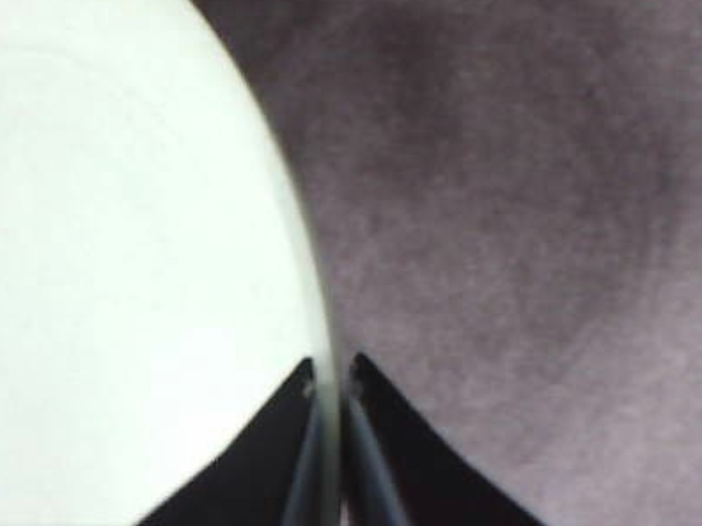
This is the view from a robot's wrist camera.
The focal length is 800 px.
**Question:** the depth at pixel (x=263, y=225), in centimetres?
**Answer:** 13.8 cm.

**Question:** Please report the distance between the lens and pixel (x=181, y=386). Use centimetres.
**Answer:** 15.2 cm.

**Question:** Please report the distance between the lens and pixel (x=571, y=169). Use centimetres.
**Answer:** 19.4 cm.

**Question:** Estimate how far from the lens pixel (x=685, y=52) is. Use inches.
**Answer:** 7.1 in.

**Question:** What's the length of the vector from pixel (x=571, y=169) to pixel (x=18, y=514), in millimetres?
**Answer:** 148 mm.

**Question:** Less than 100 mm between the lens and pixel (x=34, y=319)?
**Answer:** No.

